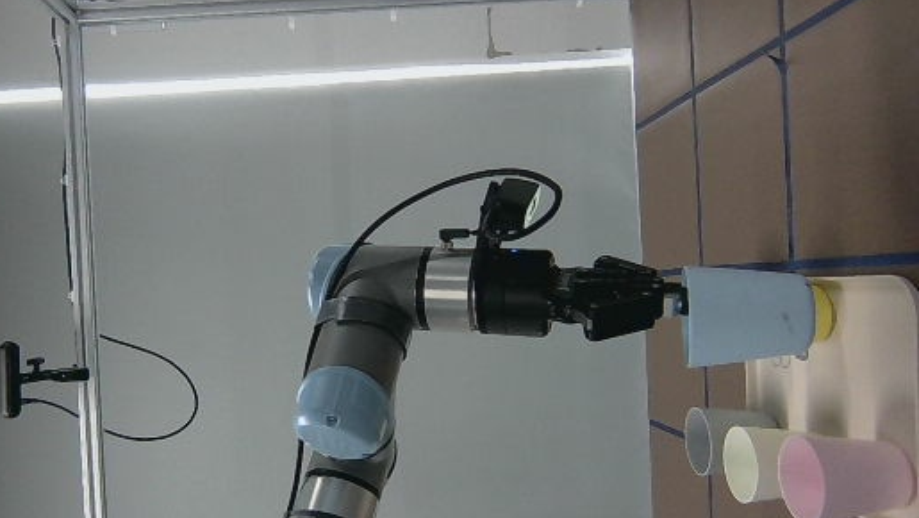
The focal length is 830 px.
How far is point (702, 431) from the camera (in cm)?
94.4
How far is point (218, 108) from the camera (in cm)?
247.5
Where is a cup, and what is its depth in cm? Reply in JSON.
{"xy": [834, 476], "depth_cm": 68.0}
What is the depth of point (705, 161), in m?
1.085
